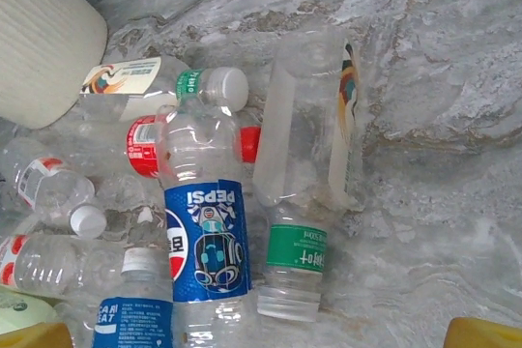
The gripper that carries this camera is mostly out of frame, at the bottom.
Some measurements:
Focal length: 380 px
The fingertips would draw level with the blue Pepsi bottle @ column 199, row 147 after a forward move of 18.1cm.
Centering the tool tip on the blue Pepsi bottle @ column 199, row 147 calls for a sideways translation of 3.9cm to the left.
